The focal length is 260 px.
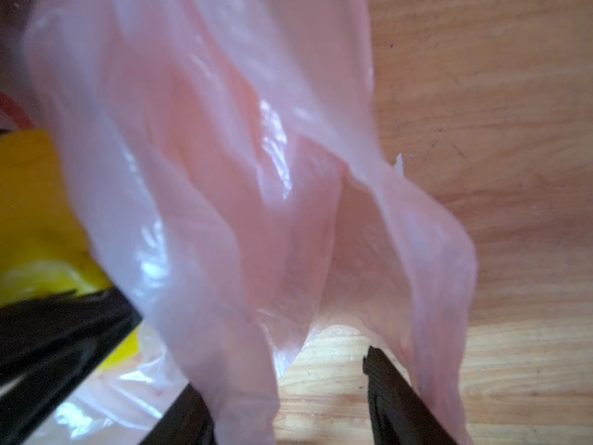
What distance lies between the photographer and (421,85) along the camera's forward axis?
10.5 centimetres

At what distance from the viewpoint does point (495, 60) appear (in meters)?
0.10

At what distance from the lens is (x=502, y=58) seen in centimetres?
9.9

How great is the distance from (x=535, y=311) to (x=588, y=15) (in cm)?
11.1

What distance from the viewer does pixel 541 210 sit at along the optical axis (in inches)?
4.26

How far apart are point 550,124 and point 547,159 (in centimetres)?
1.3

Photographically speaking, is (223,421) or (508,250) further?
(508,250)

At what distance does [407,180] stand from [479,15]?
6.4 cm

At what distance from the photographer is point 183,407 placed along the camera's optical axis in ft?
0.23

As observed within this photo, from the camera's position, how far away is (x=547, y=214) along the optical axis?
0.11 meters

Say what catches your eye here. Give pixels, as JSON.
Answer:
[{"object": "bag", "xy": [216, 172]}]

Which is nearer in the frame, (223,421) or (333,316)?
(223,421)

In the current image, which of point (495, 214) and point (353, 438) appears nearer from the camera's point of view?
point (495, 214)

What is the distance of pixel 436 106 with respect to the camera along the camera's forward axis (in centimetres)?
10.6

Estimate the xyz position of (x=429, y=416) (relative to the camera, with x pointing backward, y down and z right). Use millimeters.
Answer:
(-64, 44, 33)

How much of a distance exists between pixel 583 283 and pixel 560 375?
4.3 centimetres

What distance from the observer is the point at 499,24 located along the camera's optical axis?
9.7 cm

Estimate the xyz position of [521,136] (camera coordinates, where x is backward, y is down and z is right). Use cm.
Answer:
(-10.4, -3.3, 9.2)
